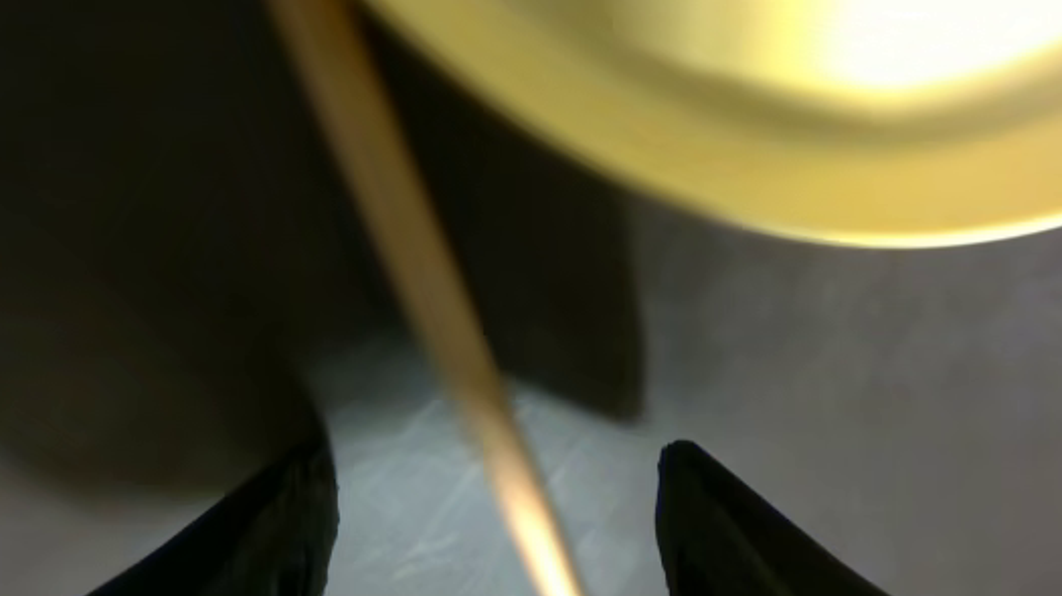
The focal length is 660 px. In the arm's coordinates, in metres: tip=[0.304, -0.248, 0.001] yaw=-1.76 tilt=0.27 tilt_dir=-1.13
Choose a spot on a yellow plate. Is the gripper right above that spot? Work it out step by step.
Yellow plate: pixel (1016, 168)
Going straight down, the gripper lands at: (470, 443)
Gap right in the picture ≈ 0.073 m
Gap up in the picture ≈ 0.045 m
Picture right, in the arm's axes = (cos(yaw), sin(yaw)) = (cos(-1.76), sin(-1.76)) = (-0.188, -0.982)
Picture up, in the arm's axes = (-sin(yaw), cos(yaw)) = (0.982, -0.188)
Move = gap right * picture right + gap up * picture up = 0.073 * (-0.188, -0.982) + 0.045 * (0.982, -0.188) = (0.030, -0.080) m
Target = tip + move = (0.304, -0.248) + (0.030, -0.080) = (0.334, -0.328) m
Length of the move = sqrt(0.030^2 + (-0.080)^2) = 0.085 m
Lined up (within 0.02 m)? 0.085 >= 0.02, so no
